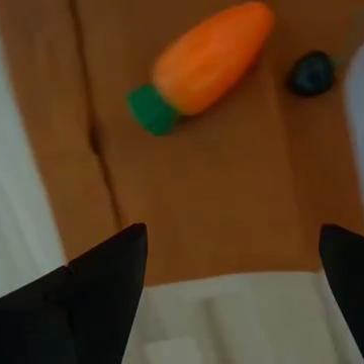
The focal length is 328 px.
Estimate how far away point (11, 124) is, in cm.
23.6
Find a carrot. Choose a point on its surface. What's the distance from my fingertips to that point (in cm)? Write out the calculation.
Where the fingertips would meet: at (236, 241), depth ≈ 11.0 cm
Carrot: at (203, 61), depth ≈ 17.0 cm
Forward = object depth - fingertip depth = 17.0 - 11.0 = 6.0 cm
Right of the fingertips ≈ -1.1 cm
Down from the fingertips ≈ -8.3 cm
Total distance = sqrt(forward^2 + right^2 + down^2) = sqrt(6.0^2 + (-1.1)^2 + (-8.3)^2) = 10.3 cm
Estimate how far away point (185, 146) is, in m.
0.209
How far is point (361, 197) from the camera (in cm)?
19.4
